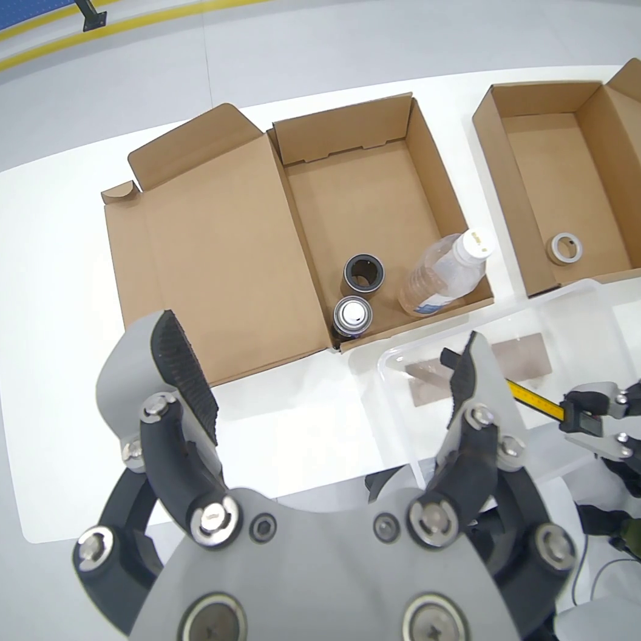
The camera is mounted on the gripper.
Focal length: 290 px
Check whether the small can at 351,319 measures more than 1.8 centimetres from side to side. Yes
